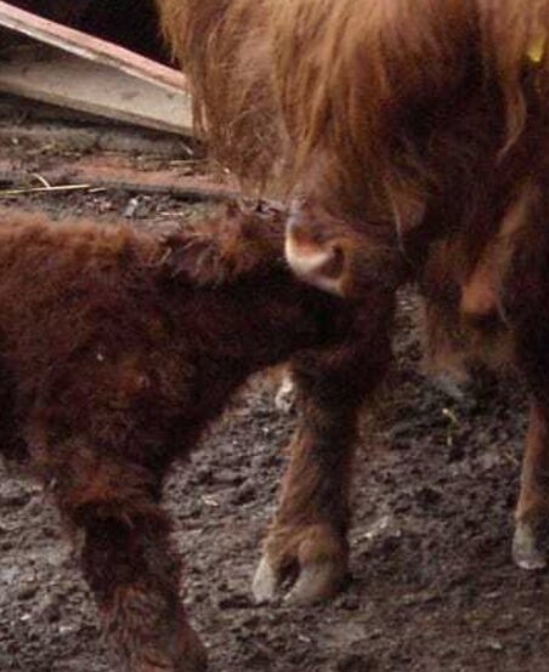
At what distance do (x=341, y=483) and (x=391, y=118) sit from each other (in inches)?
50.0

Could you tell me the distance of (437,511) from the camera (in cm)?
532

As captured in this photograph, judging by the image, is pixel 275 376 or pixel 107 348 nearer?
pixel 107 348

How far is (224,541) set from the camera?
5.24 meters

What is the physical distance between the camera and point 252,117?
15.9ft

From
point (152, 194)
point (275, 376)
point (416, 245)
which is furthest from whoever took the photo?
point (152, 194)

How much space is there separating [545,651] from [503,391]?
53.3 inches

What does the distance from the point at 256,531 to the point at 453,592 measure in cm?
55

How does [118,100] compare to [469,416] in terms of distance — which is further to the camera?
[118,100]

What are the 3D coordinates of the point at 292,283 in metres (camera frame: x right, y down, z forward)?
(0.03, -0.09, 4.25)

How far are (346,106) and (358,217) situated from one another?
18cm

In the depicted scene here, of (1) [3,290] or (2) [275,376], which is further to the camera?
(2) [275,376]

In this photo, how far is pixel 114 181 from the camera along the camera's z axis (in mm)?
7289

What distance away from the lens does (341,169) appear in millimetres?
4016

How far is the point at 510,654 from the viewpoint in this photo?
459 centimetres

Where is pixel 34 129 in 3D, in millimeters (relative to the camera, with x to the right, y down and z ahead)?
(-744, -642, 7728)

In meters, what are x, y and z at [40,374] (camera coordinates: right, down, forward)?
(-0.39, 0.06, 4.14)

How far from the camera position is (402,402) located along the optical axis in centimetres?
591

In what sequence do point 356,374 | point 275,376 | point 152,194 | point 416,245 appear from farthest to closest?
point 152,194
point 275,376
point 356,374
point 416,245

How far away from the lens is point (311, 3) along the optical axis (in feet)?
13.3

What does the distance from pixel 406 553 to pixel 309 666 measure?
0.58 m

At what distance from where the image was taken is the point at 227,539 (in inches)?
207

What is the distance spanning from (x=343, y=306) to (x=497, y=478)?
124 centimetres
